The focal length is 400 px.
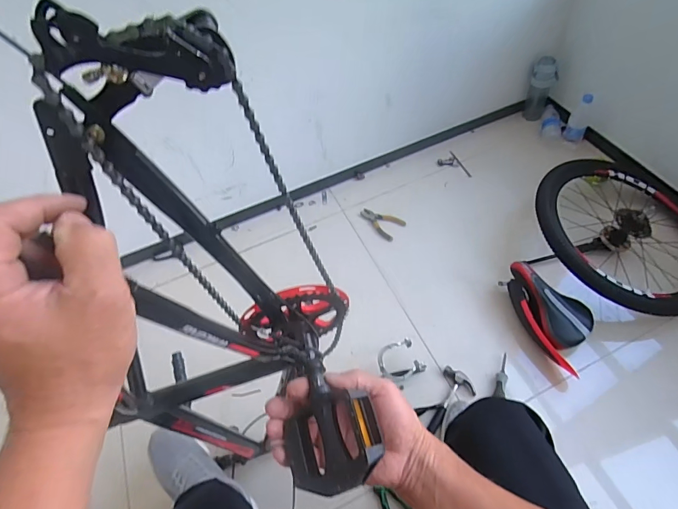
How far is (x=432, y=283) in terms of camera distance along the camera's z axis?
117.6 centimetres

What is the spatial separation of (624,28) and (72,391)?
148.4 cm

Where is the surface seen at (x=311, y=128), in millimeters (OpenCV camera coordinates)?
(-77, -372, 1199)

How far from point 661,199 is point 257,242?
1.218m

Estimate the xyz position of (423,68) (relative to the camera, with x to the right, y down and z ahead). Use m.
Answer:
(0.258, -0.561, 1.204)

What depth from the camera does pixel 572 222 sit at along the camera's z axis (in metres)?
1.057

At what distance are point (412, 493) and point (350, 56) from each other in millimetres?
1057

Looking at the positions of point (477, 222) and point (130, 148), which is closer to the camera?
point (130, 148)

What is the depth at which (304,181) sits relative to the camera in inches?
51.26

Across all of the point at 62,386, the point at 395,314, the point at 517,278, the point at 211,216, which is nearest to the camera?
the point at 62,386

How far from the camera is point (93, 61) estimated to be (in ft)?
0.916

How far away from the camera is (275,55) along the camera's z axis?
101.6 cm

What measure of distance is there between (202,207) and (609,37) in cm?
133.6

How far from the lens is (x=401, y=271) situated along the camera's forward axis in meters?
1.217

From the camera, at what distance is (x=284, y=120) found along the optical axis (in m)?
1.128

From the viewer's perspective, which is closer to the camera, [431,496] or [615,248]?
[431,496]

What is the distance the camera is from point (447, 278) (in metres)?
1.171

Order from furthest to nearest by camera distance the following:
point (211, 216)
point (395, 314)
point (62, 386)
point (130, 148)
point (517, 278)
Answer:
point (211, 216) > point (395, 314) > point (517, 278) > point (130, 148) > point (62, 386)

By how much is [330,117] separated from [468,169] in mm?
511

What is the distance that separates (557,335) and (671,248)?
433 mm

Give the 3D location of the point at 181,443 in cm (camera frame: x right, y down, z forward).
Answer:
(-31.4, 38.1, 83.6)

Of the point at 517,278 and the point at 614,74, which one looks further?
the point at 614,74

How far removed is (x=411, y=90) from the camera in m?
1.249
